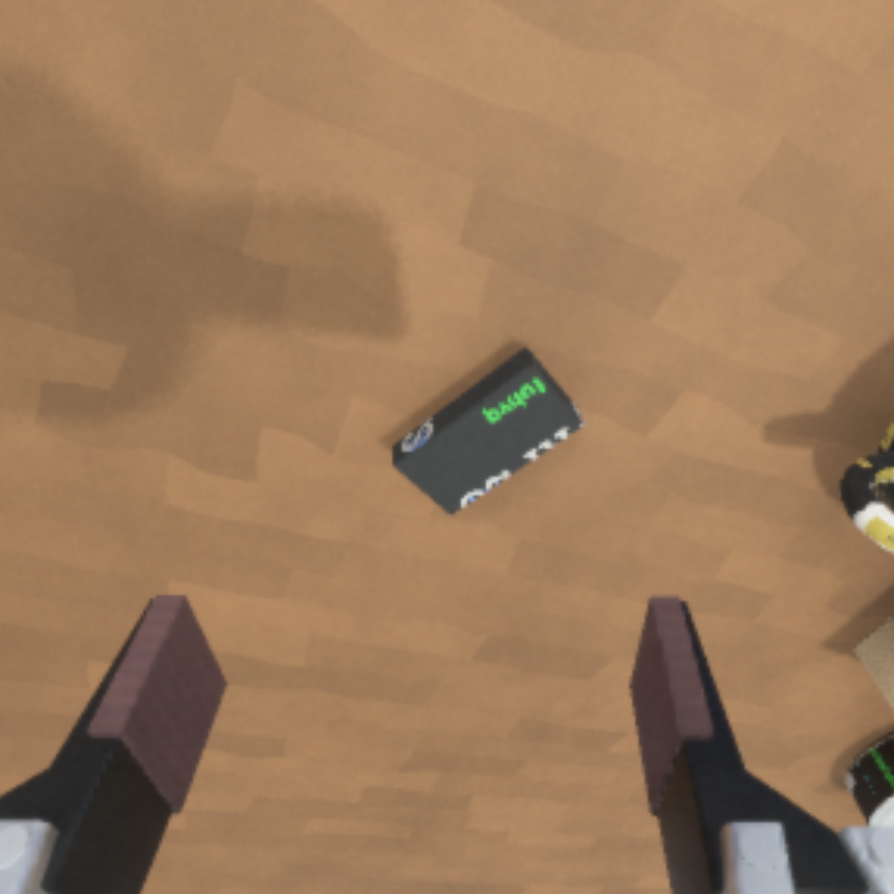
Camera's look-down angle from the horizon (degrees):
55 degrees
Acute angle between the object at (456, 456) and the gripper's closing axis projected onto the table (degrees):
37 degrees
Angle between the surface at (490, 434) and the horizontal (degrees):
0 degrees
